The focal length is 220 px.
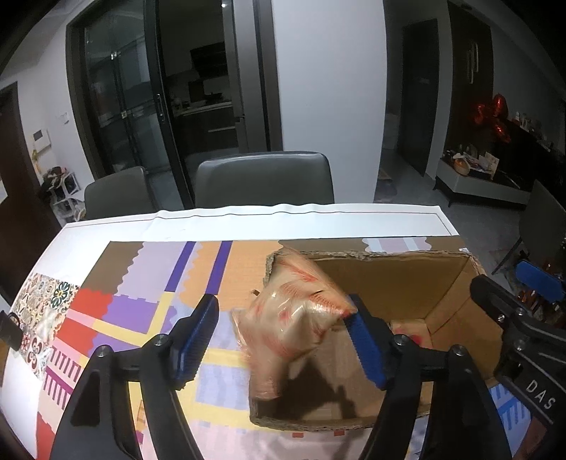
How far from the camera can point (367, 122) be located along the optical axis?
40.40 inches

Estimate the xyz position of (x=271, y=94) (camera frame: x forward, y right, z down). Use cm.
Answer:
(95.9, -4.5, -76.6)

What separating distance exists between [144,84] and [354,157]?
57.32 inches

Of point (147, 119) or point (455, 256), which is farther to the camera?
point (147, 119)

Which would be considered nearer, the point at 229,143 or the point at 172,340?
the point at 172,340

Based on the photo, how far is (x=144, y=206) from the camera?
25.80 inches

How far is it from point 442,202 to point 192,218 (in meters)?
2.32

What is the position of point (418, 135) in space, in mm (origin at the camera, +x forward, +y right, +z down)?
(2197, 1812, -1378)

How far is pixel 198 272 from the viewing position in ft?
1.28

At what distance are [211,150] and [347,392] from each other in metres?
3.42

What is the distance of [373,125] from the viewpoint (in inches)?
40.66

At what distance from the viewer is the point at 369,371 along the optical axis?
0.229ft

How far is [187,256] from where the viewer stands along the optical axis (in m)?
0.43

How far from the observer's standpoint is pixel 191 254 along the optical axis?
42.8 centimetres

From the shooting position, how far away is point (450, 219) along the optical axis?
1.58 metres

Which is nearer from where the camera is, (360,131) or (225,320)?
(225,320)

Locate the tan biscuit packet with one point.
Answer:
[294, 318]

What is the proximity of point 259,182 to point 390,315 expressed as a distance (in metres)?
0.44
